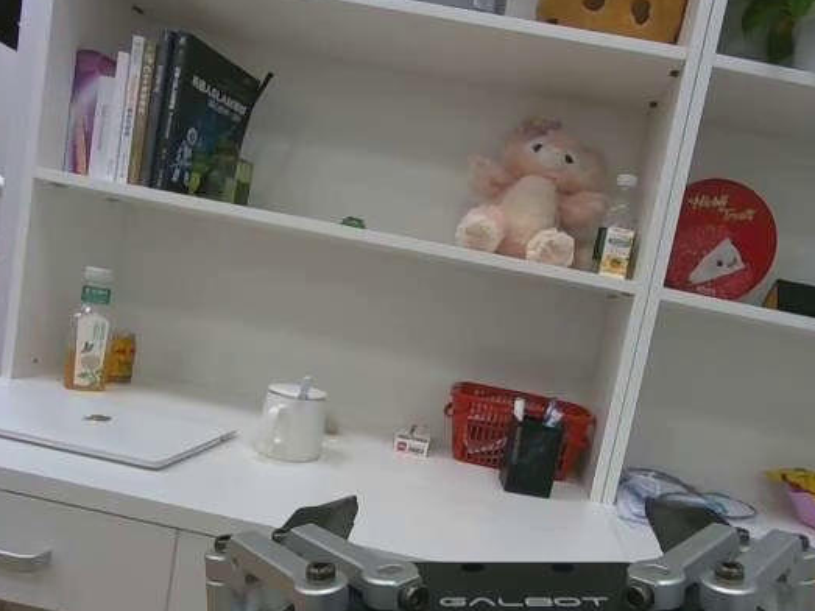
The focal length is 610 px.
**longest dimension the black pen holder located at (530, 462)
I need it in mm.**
114 mm

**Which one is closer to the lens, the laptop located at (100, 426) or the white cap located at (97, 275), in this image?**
the laptop

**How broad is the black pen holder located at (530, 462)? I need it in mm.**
80 mm

